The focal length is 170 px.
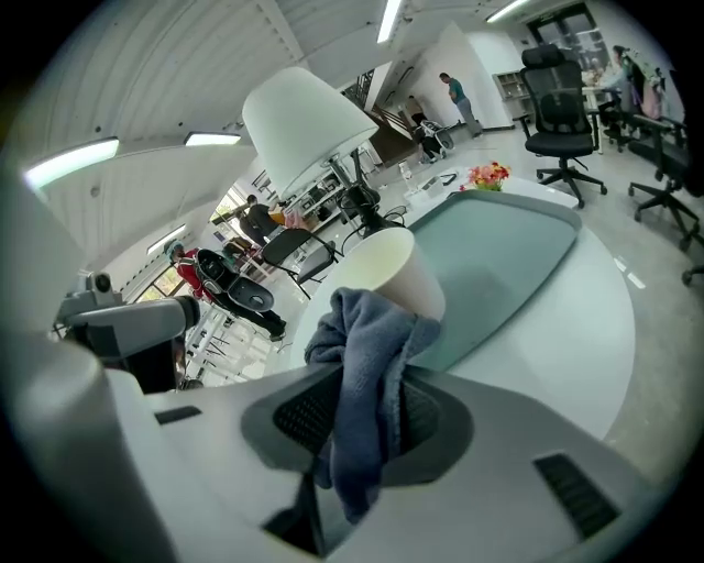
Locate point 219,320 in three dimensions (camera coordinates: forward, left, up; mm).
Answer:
(2391, 2434, -735)

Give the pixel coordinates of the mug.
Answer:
(395, 271)

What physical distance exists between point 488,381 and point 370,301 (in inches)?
4.42

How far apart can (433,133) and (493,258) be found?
4520 mm

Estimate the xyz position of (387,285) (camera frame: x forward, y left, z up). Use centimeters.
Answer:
(11.4, -2.1, -0.4)

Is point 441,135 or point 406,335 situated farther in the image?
point 441,135

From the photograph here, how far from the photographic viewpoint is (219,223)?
157.41 inches

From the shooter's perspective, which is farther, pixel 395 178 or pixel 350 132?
pixel 395 178

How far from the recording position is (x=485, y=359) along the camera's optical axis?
0.11 meters

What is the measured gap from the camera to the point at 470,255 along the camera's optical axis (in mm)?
192

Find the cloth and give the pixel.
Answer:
[369, 353]

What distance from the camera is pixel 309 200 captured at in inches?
138.57

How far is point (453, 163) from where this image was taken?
2321 mm

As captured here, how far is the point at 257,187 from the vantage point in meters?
3.89

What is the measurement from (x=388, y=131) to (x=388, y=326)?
5361 millimetres

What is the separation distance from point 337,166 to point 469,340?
32.7cm

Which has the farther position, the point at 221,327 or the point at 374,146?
the point at 374,146

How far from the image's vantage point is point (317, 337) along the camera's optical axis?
0.11 metres

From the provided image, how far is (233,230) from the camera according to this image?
13.670 ft
